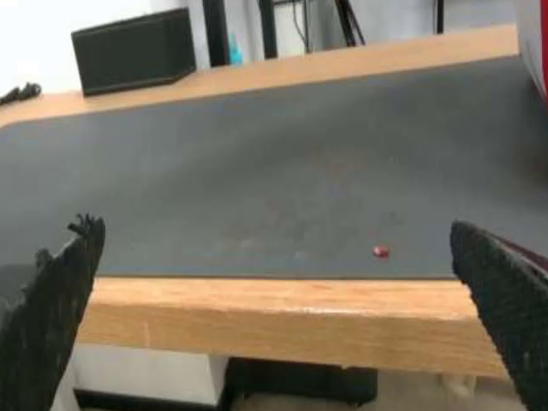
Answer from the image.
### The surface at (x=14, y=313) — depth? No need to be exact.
3 inches

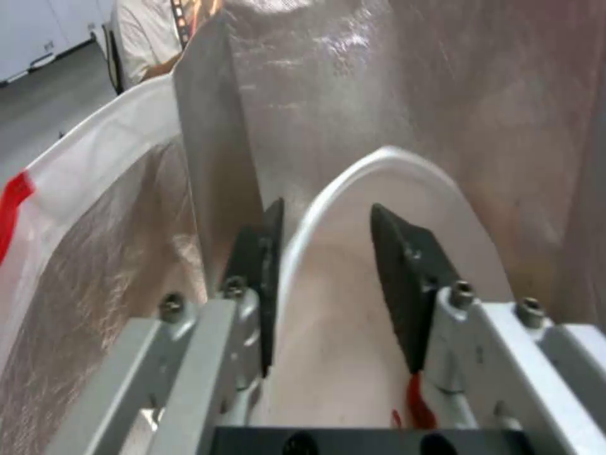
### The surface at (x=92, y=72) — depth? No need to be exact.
100 inches

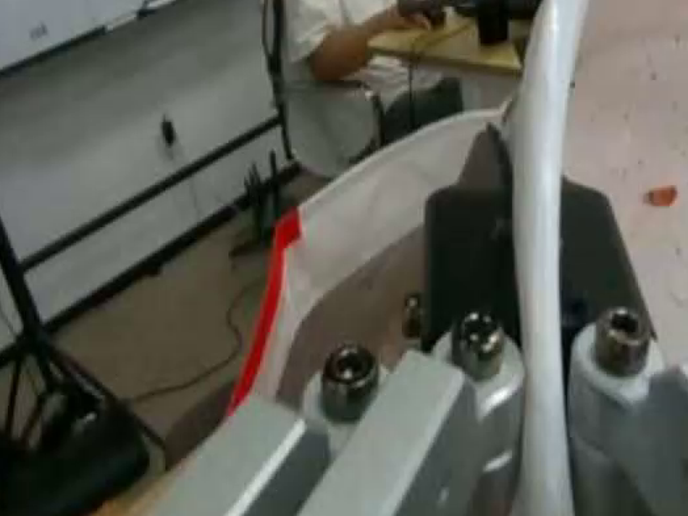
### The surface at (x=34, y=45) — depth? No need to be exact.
97 inches

